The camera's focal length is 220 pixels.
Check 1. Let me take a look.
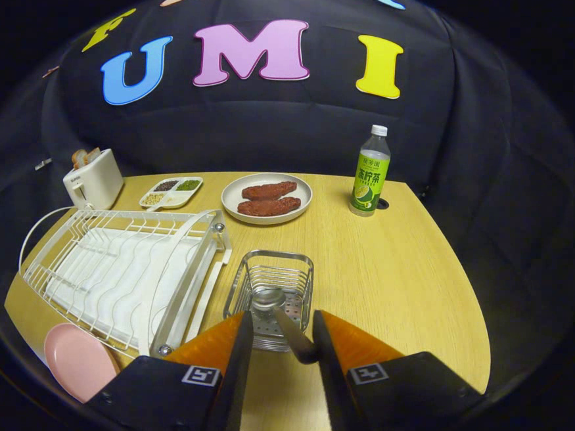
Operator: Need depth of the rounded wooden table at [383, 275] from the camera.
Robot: Approx. 0.302 meters.
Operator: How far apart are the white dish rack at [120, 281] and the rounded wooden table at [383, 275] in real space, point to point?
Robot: Approx. 0.428 meters.
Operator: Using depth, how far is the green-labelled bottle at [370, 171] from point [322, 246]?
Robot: Approx. 0.184 meters.
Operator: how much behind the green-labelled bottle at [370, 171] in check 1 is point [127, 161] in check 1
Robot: Approx. 0.264 meters.
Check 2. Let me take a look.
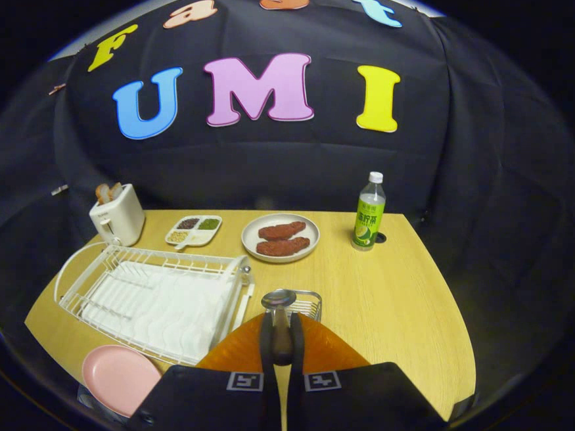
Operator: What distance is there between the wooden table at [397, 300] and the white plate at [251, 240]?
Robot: Approx. 0.388 meters.
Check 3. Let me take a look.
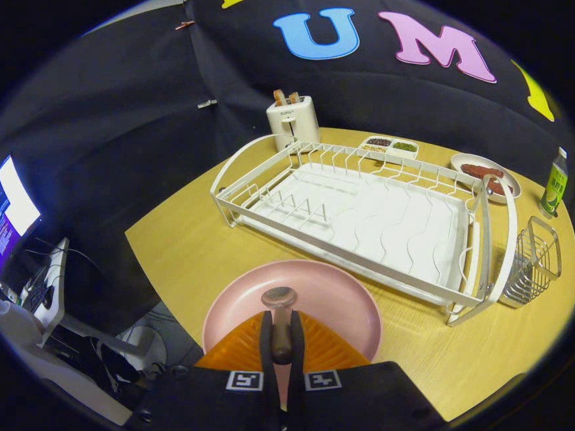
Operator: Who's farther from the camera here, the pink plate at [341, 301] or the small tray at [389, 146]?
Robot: The small tray.
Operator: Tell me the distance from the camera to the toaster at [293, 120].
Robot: Approx. 0.482 meters.
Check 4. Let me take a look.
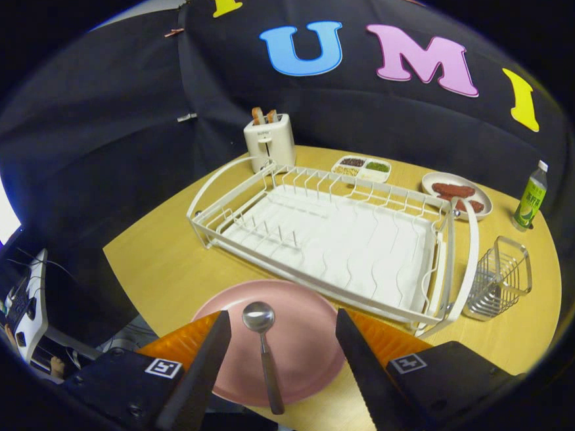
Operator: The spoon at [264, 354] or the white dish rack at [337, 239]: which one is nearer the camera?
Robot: The spoon.
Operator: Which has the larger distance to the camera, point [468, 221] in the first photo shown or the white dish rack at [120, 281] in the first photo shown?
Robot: Point [468, 221] in the first photo shown.
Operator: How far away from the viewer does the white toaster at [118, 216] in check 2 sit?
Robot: Approx. 0.476 meters.
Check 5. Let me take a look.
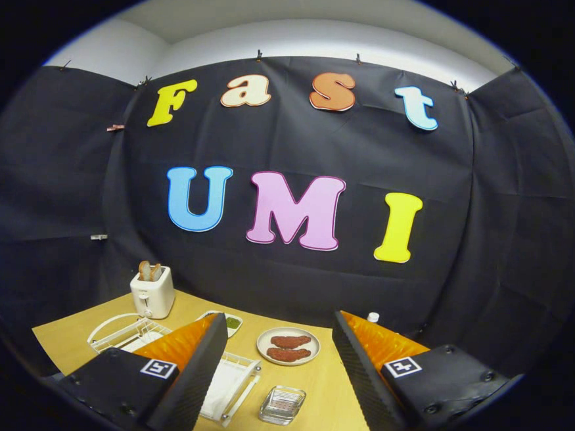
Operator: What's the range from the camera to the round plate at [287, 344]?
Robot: Approx. 0.546 meters.
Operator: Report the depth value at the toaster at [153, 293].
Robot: Approx. 0.555 meters.
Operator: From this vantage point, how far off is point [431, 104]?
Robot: Approx. 0.671 meters.
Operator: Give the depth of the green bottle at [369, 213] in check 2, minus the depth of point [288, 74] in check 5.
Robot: -0.308 meters.
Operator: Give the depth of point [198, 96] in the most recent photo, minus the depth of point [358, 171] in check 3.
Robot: 0.407 meters.
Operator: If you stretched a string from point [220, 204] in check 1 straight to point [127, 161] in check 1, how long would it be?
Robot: Approx. 0.546 meters.
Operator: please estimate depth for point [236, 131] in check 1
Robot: Approx. 0.609 meters.
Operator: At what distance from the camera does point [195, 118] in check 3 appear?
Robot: Approx. 0.837 meters.
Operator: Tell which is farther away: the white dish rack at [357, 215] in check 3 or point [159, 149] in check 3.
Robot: Point [159, 149] in check 3.
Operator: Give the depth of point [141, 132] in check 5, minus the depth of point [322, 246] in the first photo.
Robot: 0.515 meters.
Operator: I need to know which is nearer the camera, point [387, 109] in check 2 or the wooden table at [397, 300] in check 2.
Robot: The wooden table at [397, 300] in check 2.
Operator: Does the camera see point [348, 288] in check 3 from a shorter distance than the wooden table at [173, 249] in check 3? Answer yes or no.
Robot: Yes.
